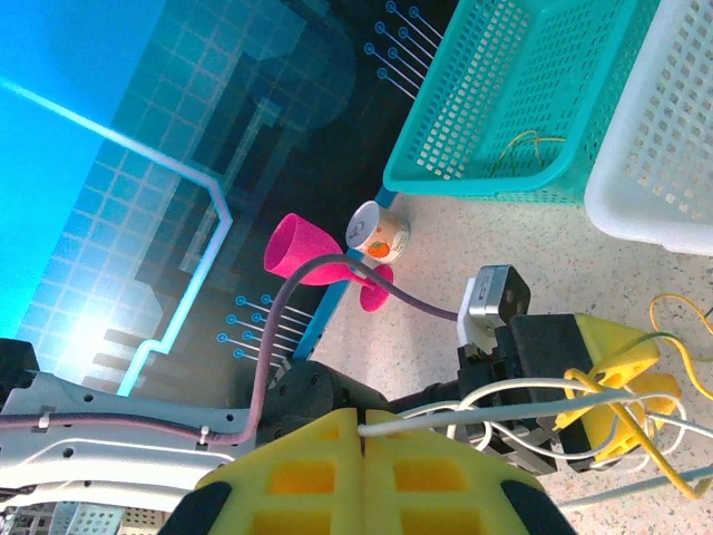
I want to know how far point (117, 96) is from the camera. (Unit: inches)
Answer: around 23.0 inches
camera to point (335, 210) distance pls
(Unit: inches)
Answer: around 30.0 inches
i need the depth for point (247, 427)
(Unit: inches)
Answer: around 10.6 inches
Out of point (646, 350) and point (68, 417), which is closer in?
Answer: point (646, 350)
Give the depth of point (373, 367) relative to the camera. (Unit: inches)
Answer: around 23.0 inches
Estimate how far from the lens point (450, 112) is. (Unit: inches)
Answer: around 21.7 inches
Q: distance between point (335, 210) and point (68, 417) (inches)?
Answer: around 21.8 inches
